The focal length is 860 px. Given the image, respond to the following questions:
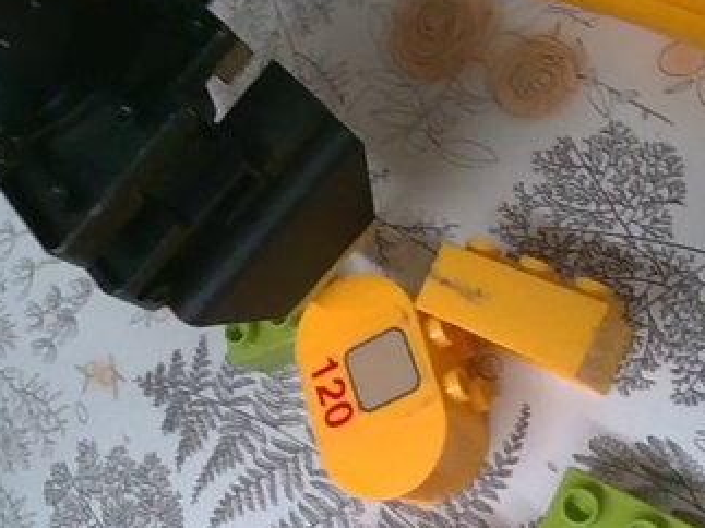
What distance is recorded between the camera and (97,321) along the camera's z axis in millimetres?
327

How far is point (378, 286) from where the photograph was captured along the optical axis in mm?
234

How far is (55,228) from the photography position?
179 millimetres

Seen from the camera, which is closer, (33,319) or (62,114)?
(62,114)

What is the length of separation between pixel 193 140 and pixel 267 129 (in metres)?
0.019

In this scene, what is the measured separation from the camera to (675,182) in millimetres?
235

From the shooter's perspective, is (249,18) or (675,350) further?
(249,18)

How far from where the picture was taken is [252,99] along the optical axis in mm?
198

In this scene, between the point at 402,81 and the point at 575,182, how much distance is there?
72mm

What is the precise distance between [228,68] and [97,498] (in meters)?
0.188

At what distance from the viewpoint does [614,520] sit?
0.650 ft

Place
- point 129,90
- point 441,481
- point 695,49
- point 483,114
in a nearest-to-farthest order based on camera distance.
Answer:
point 129,90 → point 441,481 → point 695,49 → point 483,114

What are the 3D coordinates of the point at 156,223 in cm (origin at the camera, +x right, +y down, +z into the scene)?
(-4.3, -0.9, 18.9)

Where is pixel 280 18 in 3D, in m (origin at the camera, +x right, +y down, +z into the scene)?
(-0.027, -0.091, 0.324)

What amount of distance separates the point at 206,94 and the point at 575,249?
0.116m

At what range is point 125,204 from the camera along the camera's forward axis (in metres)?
0.177

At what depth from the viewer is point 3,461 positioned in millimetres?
331

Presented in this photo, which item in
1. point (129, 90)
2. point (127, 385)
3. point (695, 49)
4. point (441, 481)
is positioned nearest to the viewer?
point (129, 90)

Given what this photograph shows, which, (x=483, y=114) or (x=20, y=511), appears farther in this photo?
(x=20, y=511)

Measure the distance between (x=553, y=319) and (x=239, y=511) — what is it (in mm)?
127

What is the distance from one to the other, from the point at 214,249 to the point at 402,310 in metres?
0.056

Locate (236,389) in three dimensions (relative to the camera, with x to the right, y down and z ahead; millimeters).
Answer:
(-39, 43, 286)

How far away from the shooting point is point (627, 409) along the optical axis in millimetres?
223
